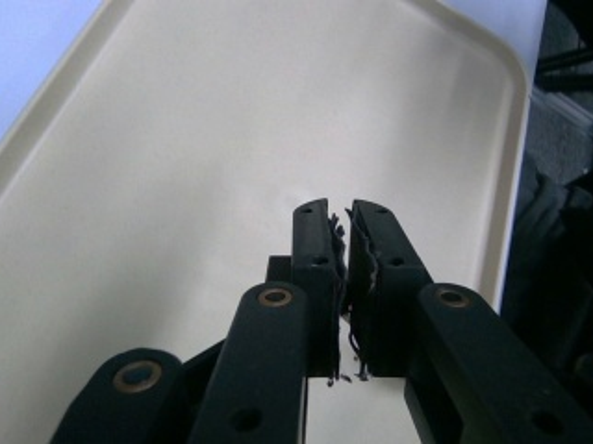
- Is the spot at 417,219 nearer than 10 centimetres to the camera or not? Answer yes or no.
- no
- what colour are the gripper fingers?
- black
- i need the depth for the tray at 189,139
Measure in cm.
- 21.5 centimetres
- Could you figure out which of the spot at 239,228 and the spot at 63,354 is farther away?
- the spot at 239,228
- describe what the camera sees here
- A robot gripper with ragged inner pads is held over an empty cream tray on a pale surface, with dark, unclear items off to the right.
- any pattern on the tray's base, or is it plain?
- plain, no pattern
